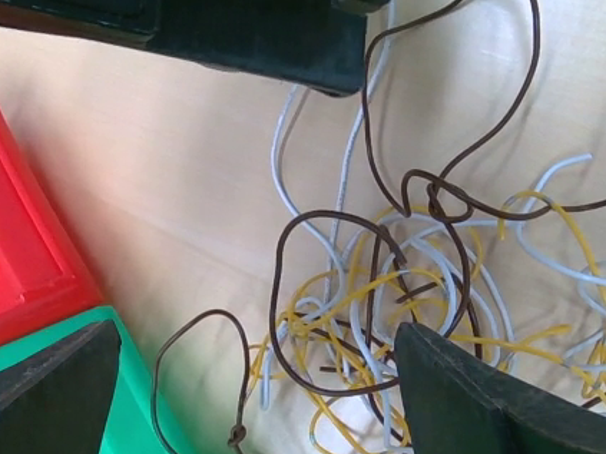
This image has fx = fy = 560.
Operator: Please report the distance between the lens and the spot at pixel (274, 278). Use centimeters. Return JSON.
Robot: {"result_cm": 22.4}
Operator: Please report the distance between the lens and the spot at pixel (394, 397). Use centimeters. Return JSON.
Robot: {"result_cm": 20.7}
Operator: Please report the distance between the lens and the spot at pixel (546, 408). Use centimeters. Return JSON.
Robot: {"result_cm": 8.6}
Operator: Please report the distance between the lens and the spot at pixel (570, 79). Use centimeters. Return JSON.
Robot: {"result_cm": 19.6}
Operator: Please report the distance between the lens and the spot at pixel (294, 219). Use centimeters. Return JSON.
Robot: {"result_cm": 22.3}
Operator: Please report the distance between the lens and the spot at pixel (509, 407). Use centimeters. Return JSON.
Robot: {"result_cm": 8.6}
